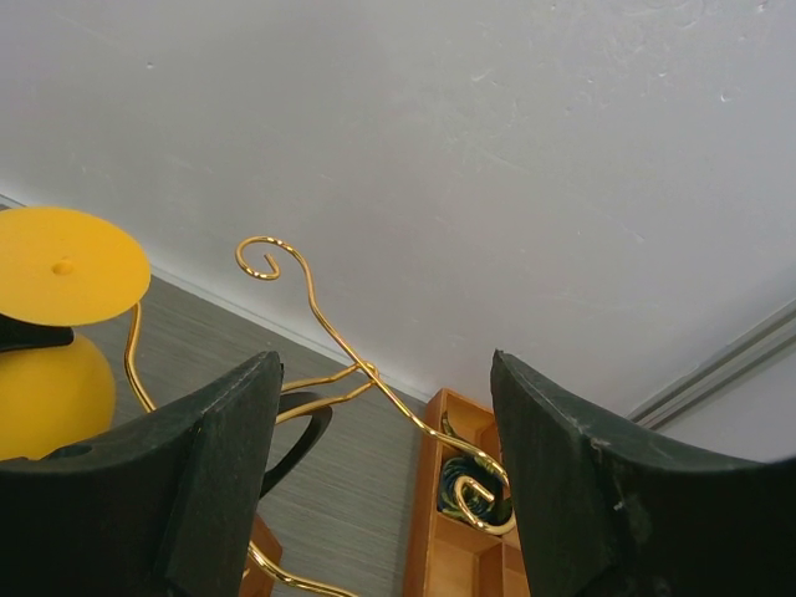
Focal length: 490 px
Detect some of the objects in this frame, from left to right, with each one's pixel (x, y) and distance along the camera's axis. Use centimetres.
black curved object: [21, 332]; 23.5 cm
yellow round object: [52, 398]; 25.7 cm
yellow round object: [60, 266]; 22.5 cm
wooden compartment box: [447, 556]; 52.0 cm

